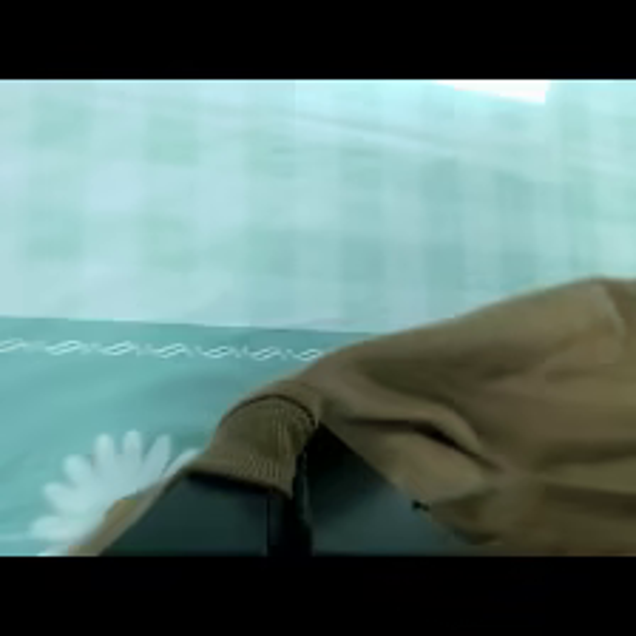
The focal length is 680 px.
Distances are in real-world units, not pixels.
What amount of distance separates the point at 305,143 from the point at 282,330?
15.7 centimetres

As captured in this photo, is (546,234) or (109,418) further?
(546,234)

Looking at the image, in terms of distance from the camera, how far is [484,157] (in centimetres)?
60.9

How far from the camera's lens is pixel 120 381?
44.9 cm

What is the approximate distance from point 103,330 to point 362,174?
0.24 m

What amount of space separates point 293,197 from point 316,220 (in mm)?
25

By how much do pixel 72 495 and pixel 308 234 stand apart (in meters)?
0.25

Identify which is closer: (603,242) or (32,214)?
(32,214)

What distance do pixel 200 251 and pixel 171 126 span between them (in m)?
0.10

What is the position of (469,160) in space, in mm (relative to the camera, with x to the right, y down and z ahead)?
(153, -149, 602)

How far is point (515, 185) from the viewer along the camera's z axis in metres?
0.62

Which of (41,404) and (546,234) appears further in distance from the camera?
(546,234)

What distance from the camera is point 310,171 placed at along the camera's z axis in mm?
541

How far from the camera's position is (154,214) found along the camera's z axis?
0.48 meters

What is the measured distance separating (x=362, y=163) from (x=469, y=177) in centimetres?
10.6

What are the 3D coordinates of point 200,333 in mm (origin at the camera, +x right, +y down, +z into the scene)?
(-67, 3, 478)

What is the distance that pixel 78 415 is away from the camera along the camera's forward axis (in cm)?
43.4

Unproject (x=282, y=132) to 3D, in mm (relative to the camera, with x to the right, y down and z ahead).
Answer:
(-11, -156, 539)

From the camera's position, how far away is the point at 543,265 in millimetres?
611

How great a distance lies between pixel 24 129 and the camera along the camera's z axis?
46.1 centimetres

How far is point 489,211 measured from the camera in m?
0.60
